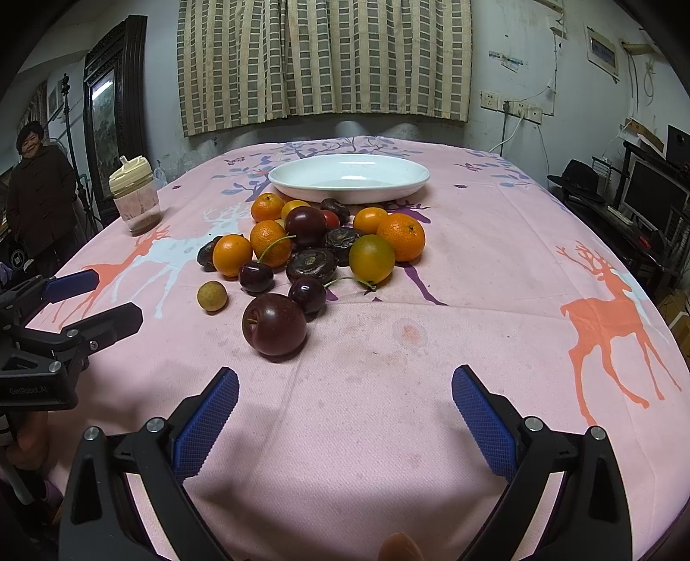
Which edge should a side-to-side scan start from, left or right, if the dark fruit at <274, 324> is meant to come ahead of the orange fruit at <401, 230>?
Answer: Left
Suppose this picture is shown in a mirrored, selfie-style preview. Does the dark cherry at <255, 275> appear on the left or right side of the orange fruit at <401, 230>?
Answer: Right
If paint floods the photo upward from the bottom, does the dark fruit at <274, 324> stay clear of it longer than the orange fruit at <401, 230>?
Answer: No
